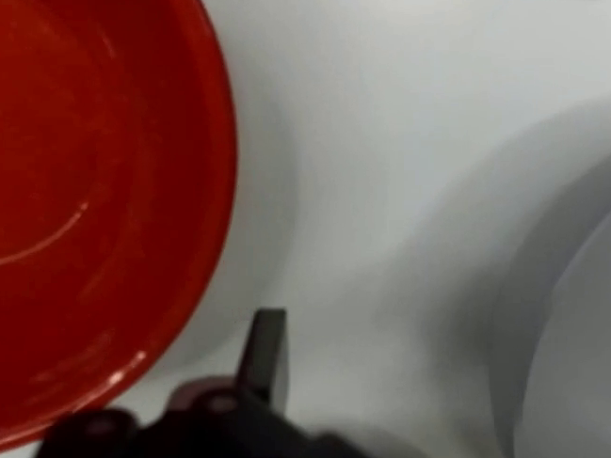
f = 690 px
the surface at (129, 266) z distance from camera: 20.8 centimetres
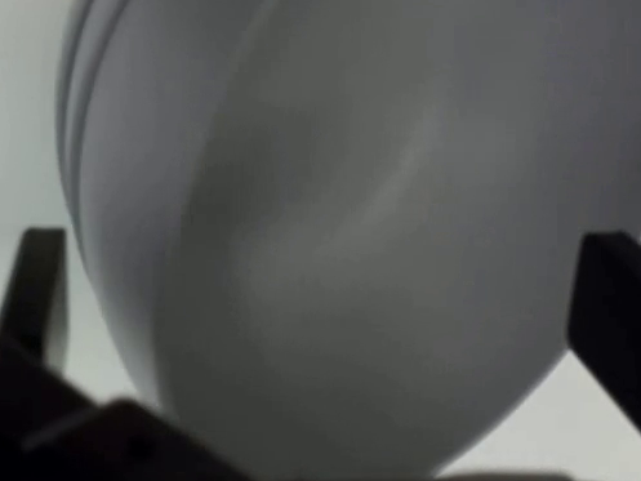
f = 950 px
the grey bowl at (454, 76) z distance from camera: 30.2 centimetres
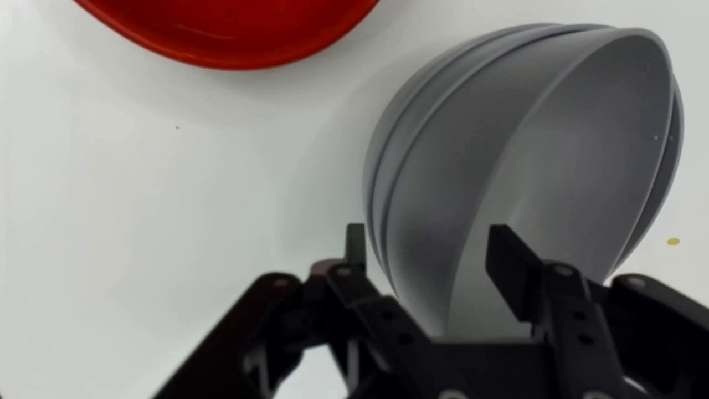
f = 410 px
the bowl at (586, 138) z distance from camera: 25.6 centimetres
